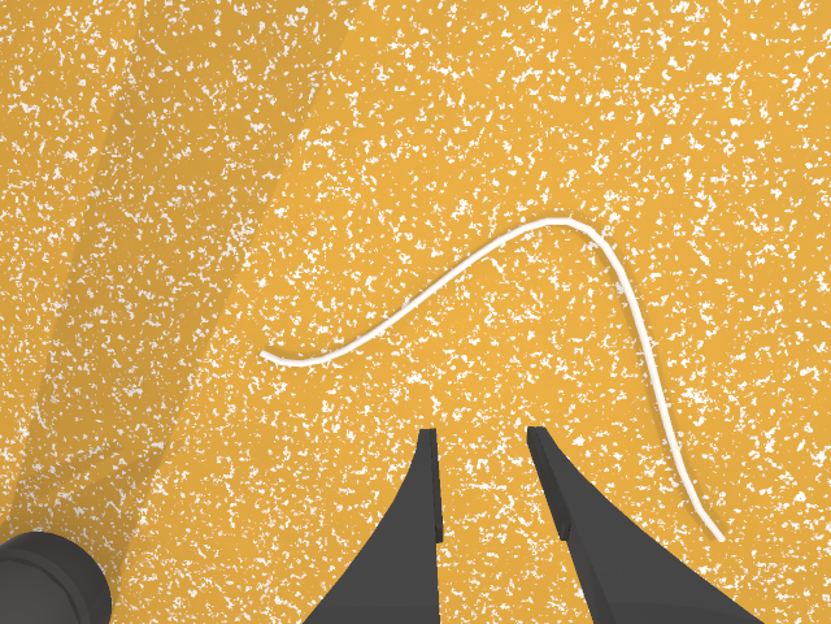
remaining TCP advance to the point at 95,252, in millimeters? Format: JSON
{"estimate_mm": 155}
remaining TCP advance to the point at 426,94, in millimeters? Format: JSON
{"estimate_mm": 157}
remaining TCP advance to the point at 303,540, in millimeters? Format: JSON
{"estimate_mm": 92}
